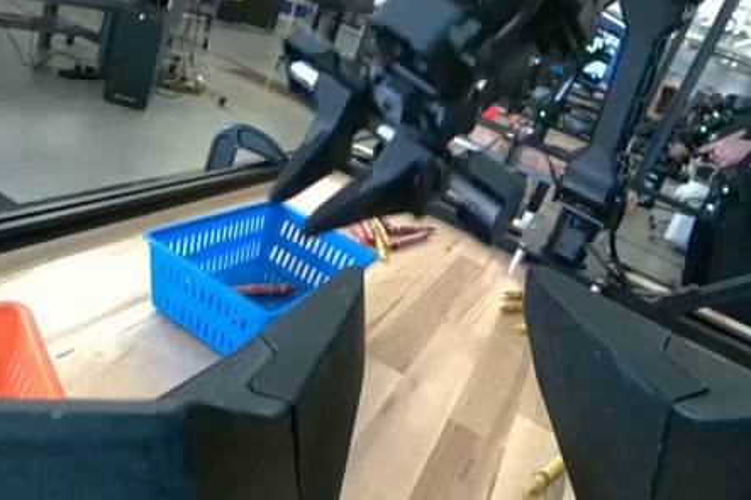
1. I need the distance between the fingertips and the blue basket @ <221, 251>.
Approx. 35.9 centimeters
